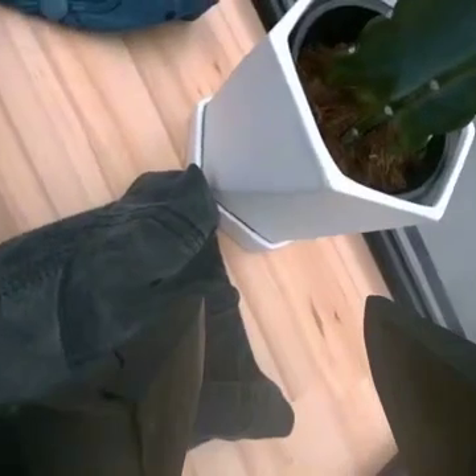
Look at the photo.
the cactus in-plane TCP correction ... Right: 7 cm, up: 6 cm.
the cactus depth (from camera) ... 18 cm.
